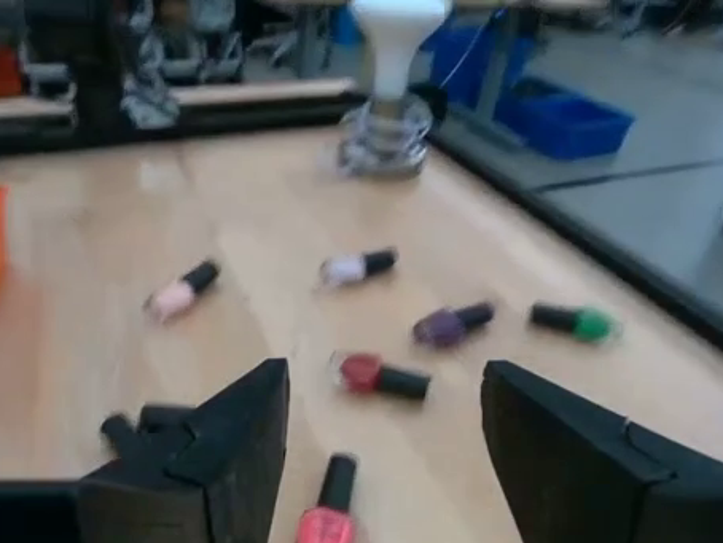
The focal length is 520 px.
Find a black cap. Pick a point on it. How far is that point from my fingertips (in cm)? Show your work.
Where the fingertips would meet: at (382, 375), depth ≈ 10.9 cm
Black cap: at (341, 468), depth ≈ 25.9 cm
Forward = object depth − fingertip depth = 25.9 − 10.9 = 15.0 cm
Right of the fingertips ≈ -0.6 cm
Down from the fingertips ≈ 7.3 cm
Distance = √(forward² + right² + down²) = √(15.0² + (-0.6)² + 7.3²) = 16.7 cm
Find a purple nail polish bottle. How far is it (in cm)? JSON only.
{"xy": [445, 327], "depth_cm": 34.7}
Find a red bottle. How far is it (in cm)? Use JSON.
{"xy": [324, 526], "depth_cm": 23.1}
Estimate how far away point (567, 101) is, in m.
2.952
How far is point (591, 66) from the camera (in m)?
4.404
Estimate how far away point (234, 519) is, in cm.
6.9
